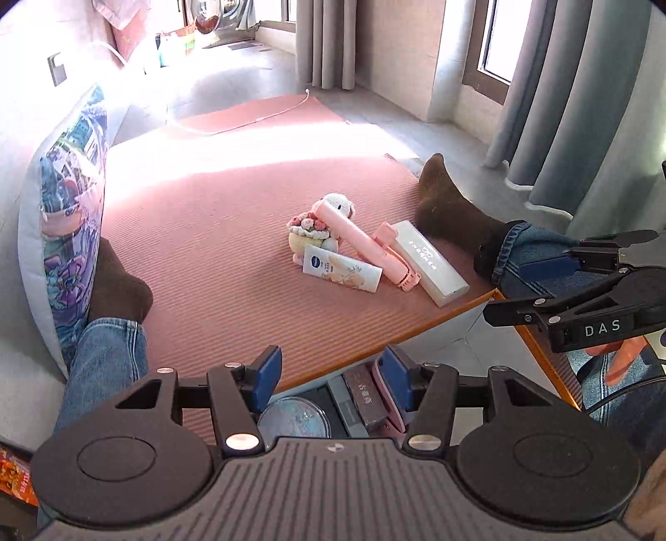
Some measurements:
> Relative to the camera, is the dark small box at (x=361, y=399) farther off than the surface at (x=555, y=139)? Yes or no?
No.
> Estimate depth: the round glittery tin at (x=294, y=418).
Approximately 25.0 cm.
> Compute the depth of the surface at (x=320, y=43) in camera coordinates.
Approximately 83.6 cm.
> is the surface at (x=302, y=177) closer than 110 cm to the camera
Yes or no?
Yes.
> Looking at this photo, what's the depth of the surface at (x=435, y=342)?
Approximately 33.8 cm.
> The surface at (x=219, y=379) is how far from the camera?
Approximately 8.9 cm.
